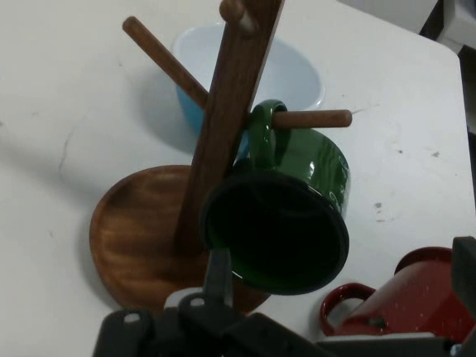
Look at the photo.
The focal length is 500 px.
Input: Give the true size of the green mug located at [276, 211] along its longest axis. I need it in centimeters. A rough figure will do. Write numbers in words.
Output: Eleven centimetres.
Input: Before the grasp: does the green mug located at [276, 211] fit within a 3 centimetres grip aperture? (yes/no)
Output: No.
